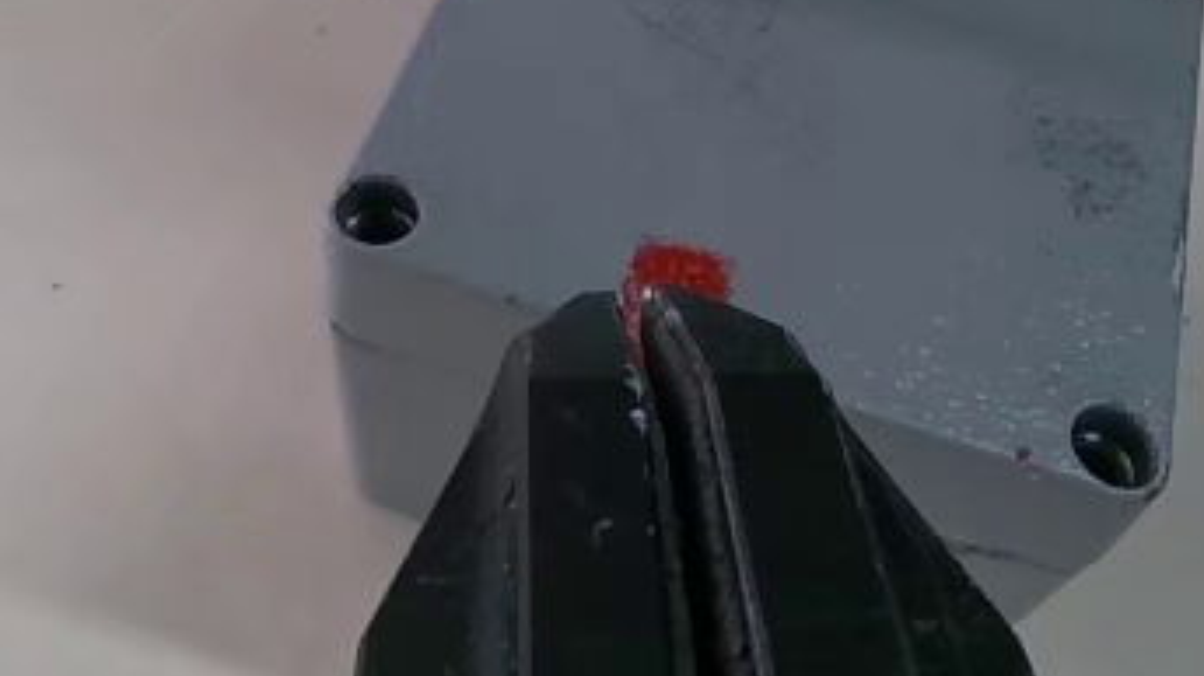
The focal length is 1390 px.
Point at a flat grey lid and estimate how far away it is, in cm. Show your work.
Position in the image: (817, 89)
Edge pixels: (436, 15), (1185, 222)
Apparent size = √((1185 − 436)² + (222 − 15)²) = 777 px
Physical size ≈ 7.5 cm
Distance from the camera = focal length × physical size / apparent size = 1390 × 7.5 / 777 = 13.4 cm
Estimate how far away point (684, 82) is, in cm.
13.6
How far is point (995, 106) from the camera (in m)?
0.137
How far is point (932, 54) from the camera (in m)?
0.140
